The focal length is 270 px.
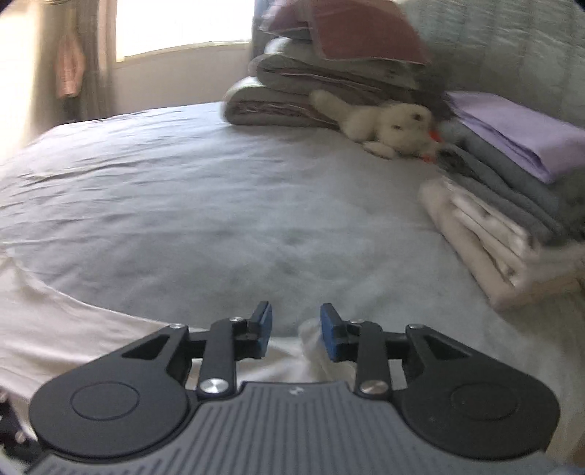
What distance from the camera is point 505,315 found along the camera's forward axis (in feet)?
0.62

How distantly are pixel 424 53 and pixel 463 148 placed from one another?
20.13 inches

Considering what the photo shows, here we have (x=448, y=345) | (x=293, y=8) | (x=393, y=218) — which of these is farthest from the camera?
(x=293, y=8)

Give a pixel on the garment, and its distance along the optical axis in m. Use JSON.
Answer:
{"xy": [73, 329], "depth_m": 0.157}

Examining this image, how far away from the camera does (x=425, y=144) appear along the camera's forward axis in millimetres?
522

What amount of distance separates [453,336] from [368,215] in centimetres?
19.3

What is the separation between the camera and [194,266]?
0.775 feet

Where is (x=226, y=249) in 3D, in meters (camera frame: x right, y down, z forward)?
(-0.067, 0.008, 0.261)

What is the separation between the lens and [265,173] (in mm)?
439

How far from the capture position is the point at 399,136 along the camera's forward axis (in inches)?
20.43

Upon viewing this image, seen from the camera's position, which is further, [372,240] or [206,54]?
[206,54]

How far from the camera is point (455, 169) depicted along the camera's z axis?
258 millimetres

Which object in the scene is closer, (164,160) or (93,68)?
(164,160)

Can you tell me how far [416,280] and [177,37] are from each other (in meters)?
2.94

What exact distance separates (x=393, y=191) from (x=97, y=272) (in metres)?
0.41

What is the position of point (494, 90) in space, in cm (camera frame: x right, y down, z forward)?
(52.0, -39.3, 47.9)

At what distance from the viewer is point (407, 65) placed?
634 millimetres

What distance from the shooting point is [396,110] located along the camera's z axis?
51.5 cm
